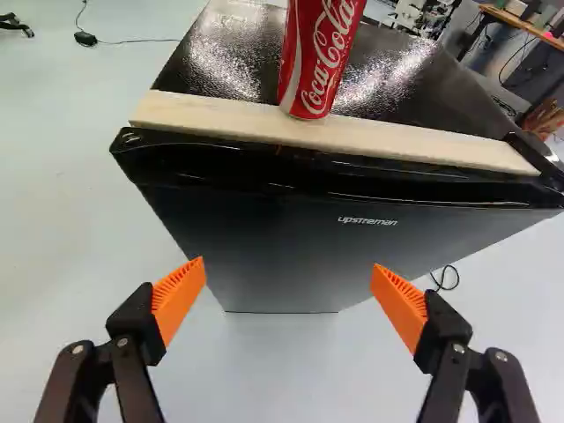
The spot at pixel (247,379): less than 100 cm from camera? Yes.
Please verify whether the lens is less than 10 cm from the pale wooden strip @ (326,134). No.
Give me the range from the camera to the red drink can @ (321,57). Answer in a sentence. The camera is 16.9 cm from the red drink can @ (321,57).
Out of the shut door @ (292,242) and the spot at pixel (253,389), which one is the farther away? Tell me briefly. The spot at pixel (253,389), by depth.
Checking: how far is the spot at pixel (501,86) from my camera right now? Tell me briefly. 236.6 cm, roughly.
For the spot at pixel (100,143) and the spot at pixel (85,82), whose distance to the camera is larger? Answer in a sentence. The spot at pixel (85,82) is more distant.
